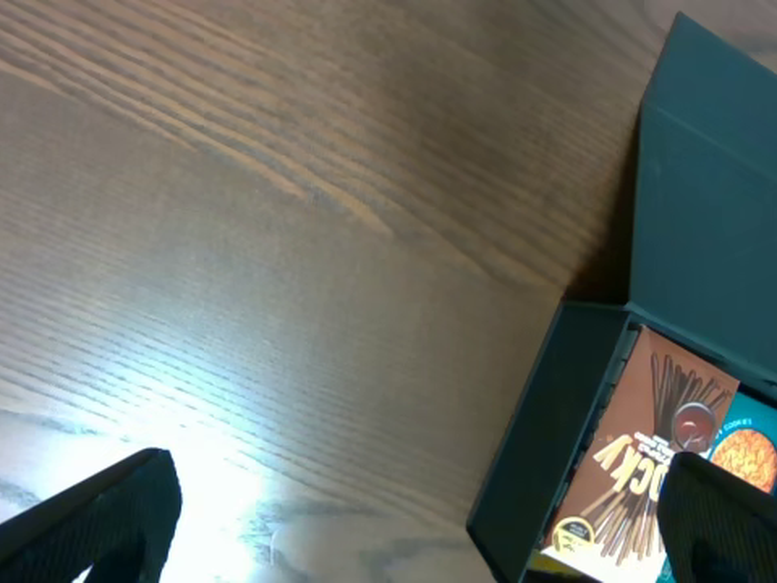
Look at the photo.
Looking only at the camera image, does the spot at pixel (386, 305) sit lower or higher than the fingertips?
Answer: higher
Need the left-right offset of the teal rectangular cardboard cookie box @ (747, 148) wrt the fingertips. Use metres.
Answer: 0.264 metres to the right
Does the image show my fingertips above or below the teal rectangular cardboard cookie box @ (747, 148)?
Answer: below
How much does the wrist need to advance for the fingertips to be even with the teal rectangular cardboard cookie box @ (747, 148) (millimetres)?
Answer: 353 millimetres
